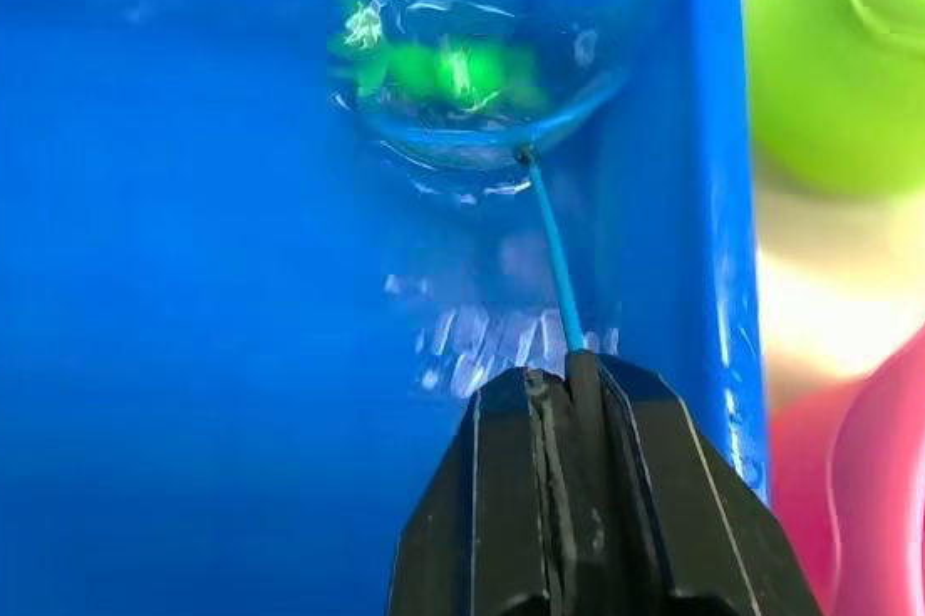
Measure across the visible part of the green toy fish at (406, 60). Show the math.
Physical size ≈ 6.2 cm
Edges: (331, 37), (546, 104)
Size in the image = √((546 − 331)² + (104 − 37)²) = 225 px
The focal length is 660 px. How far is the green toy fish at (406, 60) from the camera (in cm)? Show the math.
Distance from the camera = focal length × physical size / size in the image = 660 × 6.2 / 225 = 18.2 cm
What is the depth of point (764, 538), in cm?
6.1
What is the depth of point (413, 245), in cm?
17.4
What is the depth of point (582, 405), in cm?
7.9
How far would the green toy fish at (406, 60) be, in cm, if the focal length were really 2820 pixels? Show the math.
Distance from the camera = focal length × physical size / size in the image = 2820 × 6.2 / 225 = 77.7 cm
